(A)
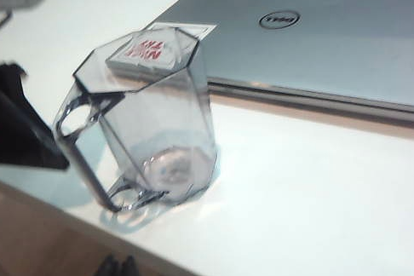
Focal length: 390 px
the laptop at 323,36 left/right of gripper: right
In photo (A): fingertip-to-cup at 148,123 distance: 0.134 m
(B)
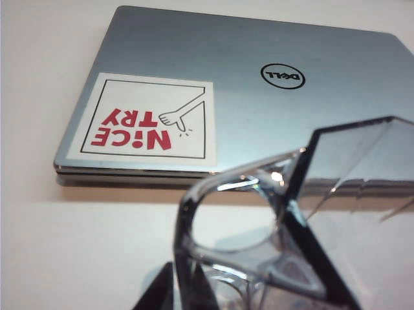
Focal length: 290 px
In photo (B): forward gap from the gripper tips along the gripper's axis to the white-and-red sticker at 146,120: 0.124 m
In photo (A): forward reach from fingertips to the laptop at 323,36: 0.282 m
